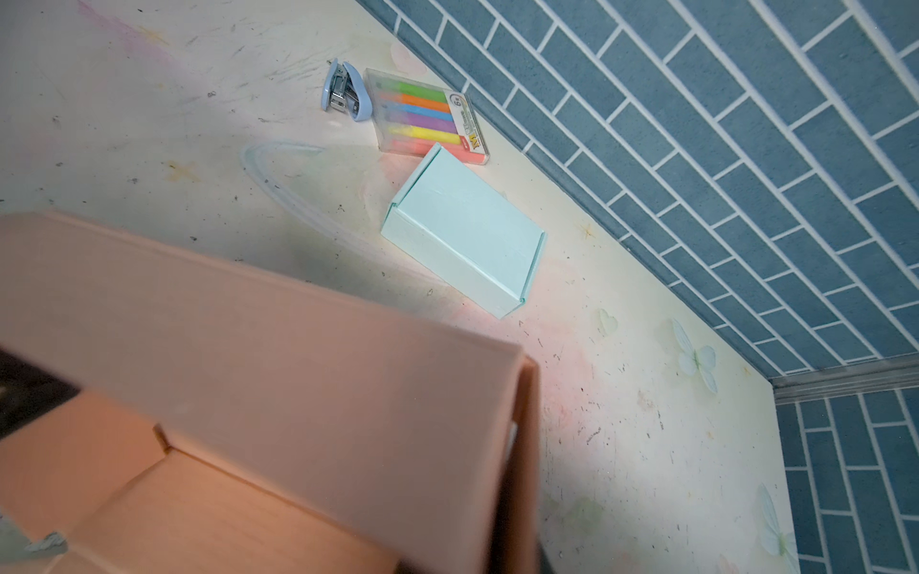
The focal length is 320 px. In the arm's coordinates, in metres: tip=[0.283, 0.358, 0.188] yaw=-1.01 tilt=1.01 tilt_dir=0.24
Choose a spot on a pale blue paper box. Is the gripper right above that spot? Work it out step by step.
Pale blue paper box: at (451, 222)
Spot straight below the gripper: (354, 481)
Offset right in the picture ~ 0.053 m
Offset up in the picture ~ 0.207 m
Picture right, in the arm's axes = (cos(yaw), sin(yaw)) = (cos(-1.01), sin(-1.01)) = (0.532, -0.847)
Picture up, in the arm's axes = (-sin(yaw), cos(yaw)) = (0.847, 0.532)
Move = offset right * picture right + offset up * picture up = 0.053 * (0.532, -0.847) + 0.207 * (0.847, 0.532) = (0.204, 0.065) m
Goal = tip + move = (0.283, 0.358) + (0.204, 0.065) = (0.487, 0.423) m
Length of the move = sqrt(0.204**2 + 0.065**2) = 0.214 m
Lined up (within 0.02 m)? 0.214 >= 0.02, so no
